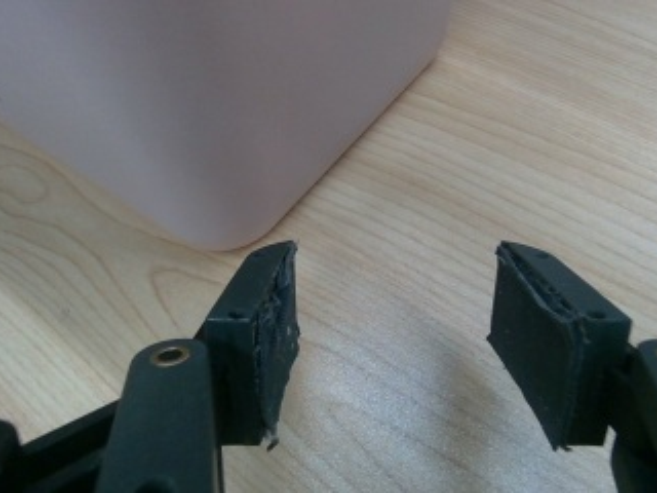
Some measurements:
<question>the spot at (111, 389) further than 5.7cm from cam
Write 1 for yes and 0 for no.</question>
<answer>1</answer>
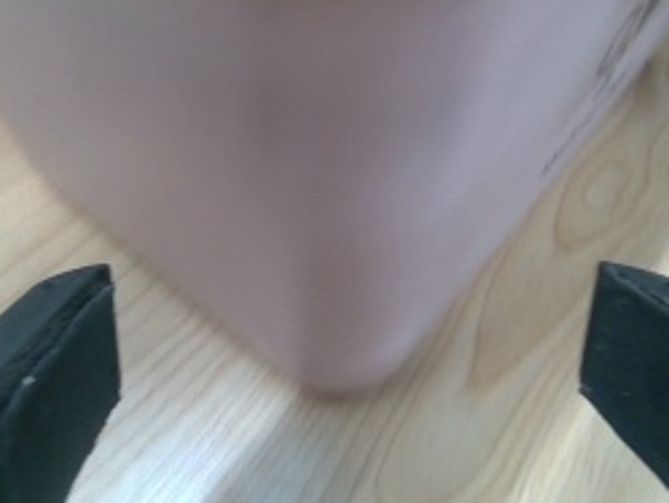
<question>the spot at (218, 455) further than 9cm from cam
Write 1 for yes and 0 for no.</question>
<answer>1</answer>
